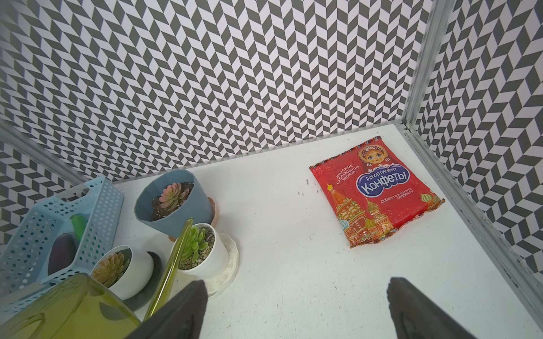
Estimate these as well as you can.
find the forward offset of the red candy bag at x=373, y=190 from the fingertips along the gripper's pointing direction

31 cm

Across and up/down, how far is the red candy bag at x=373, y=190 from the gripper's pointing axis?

right: 19 cm, then down: 13 cm

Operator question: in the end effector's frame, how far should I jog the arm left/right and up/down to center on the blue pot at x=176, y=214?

left: 24 cm, then down: 16 cm

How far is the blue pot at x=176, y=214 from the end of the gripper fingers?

39 cm

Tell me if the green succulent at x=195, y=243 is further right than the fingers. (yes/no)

no

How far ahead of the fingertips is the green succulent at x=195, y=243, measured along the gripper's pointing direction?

21 cm

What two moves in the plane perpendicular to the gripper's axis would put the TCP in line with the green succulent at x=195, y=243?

left: 18 cm, then down: 19 cm

